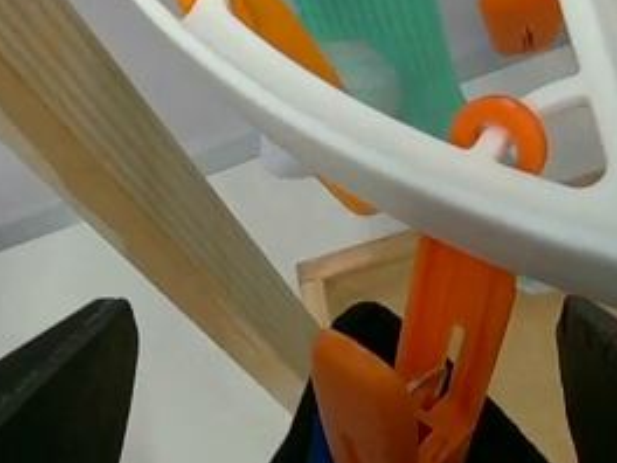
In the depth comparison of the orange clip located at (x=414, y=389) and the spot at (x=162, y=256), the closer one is the orange clip located at (x=414, y=389).
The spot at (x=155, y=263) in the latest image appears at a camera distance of 0.27 m.
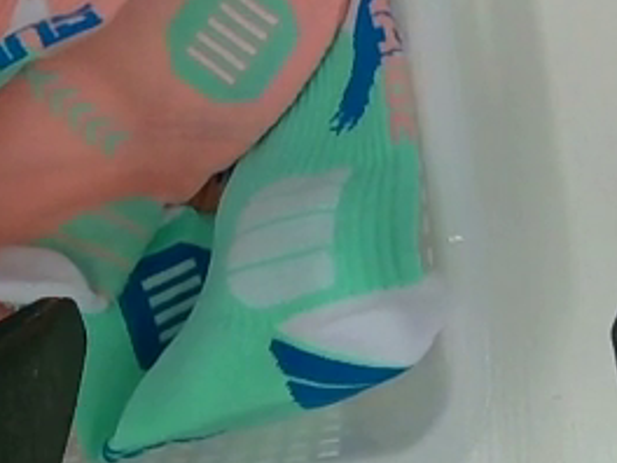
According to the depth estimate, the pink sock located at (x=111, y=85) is 0.33 m from the camera.
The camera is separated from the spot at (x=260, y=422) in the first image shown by 0.59 m.
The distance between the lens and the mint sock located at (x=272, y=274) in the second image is 0.28 m.
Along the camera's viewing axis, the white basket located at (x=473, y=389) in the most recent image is 0.28 m out.
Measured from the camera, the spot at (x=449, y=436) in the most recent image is 0.28 m away.
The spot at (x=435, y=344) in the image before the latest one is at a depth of 0.13 m.
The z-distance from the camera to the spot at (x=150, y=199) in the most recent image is 0.34 m.
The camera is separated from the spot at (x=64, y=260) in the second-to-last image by 0.70 m.
